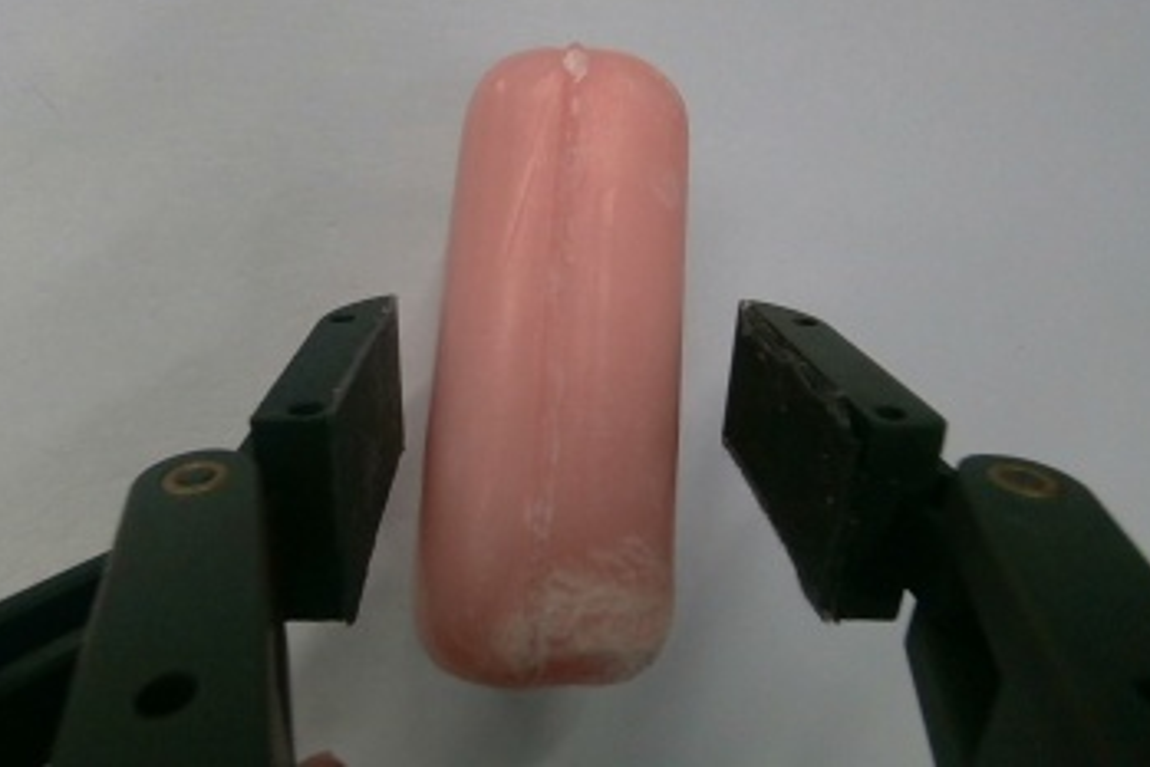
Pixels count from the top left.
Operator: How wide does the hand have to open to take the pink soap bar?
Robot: approximately 2.8 centimetres
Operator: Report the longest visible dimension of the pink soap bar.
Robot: approximately 7.5 centimetres
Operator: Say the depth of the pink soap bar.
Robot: approximately 8.0 centimetres
